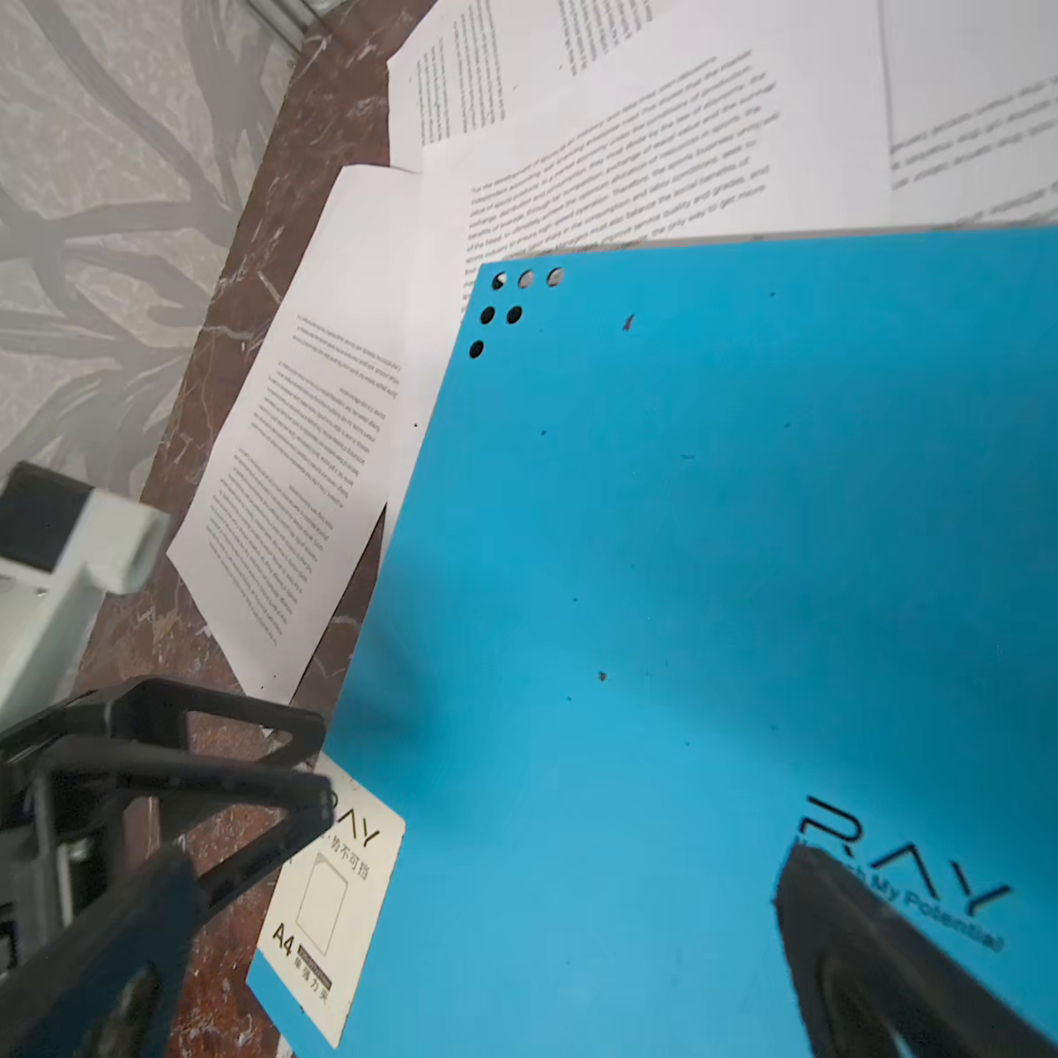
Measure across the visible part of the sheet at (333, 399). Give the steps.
Physical size: about 25.7 cm
Edges: (219, 645), (409, 238)
Apparent size = sqrt((409 - 219)^2 + (645 - 238)^2) = 449 px
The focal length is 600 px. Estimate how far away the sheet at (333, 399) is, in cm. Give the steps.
Distance from the camera = focal length * physical size / apparent size = 600 * 25.7 / 449 = 34.3 cm
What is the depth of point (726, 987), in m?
0.156
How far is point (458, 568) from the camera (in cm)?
23.8
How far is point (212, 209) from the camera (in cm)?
58.7
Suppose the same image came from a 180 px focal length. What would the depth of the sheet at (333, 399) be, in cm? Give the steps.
Distance from the camera = focal length * physical size / apparent size = 180 * 25.7 / 449 = 10.3 cm
